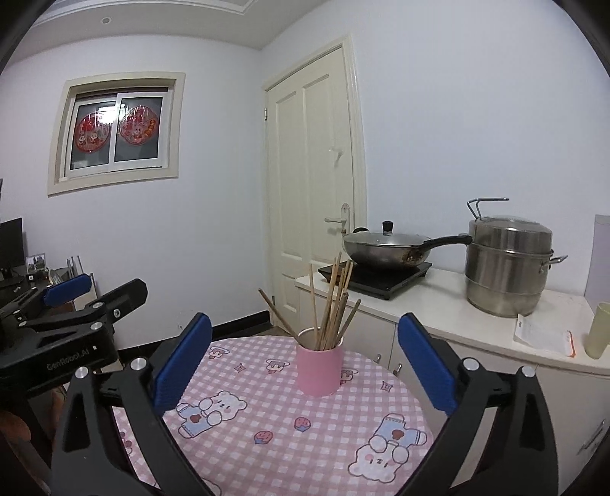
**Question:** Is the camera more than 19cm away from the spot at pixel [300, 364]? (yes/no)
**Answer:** Yes

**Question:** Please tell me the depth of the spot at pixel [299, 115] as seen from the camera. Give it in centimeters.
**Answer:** 137.3cm

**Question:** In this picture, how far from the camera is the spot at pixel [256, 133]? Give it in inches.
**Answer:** 67.7in

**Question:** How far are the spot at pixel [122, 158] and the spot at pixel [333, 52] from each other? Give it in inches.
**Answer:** 61.1in

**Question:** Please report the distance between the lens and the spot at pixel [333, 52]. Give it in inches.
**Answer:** 41.4in

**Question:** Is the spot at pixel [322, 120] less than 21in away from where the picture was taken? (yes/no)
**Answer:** No

